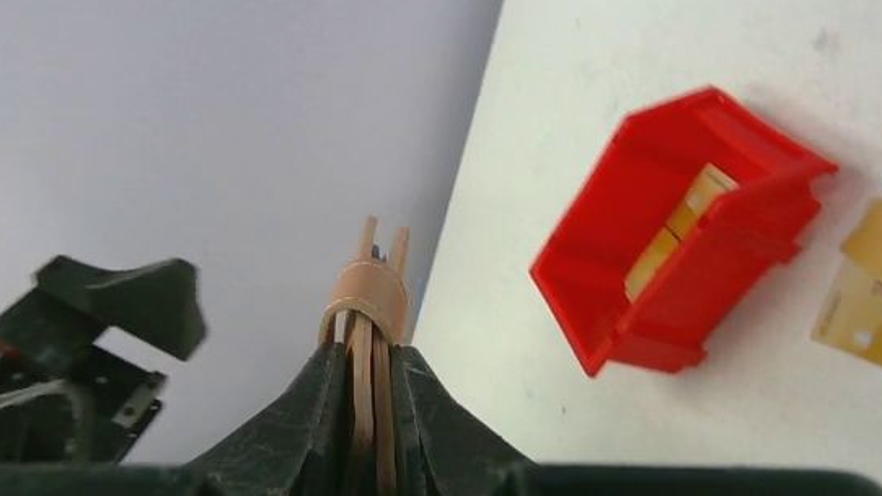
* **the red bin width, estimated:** 12.8 cm
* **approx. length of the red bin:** 19.1 cm
